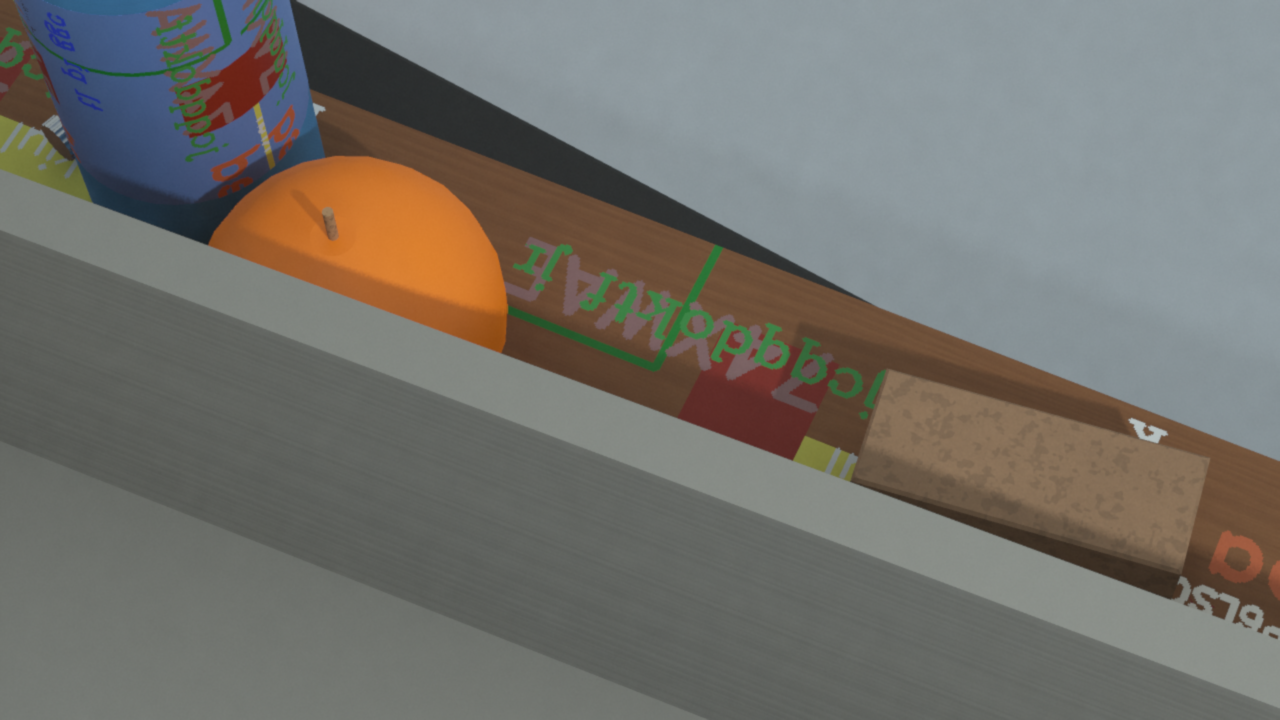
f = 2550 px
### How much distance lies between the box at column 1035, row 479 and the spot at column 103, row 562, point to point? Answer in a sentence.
As the crow flies, the box at column 1035, row 479 to the spot at column 103, row 562 is 8.7 in.

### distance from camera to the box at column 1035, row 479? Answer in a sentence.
From where the picture was taken, the box at column 1035, row 479 is about 22.4 in away.

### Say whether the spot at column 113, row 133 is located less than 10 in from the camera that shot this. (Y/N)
N

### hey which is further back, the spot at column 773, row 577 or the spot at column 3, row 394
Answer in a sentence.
Of the spot at column 773, row 577 and the spot at column 3, row 394, the more distant from the viewpoint is the spot at column 3, row 394.

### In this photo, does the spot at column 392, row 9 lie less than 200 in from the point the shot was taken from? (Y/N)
Y

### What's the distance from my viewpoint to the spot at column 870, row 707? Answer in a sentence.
The range from the camera to the spot at column 870, row 707 is 21.2 in.

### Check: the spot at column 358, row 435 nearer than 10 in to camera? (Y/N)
N

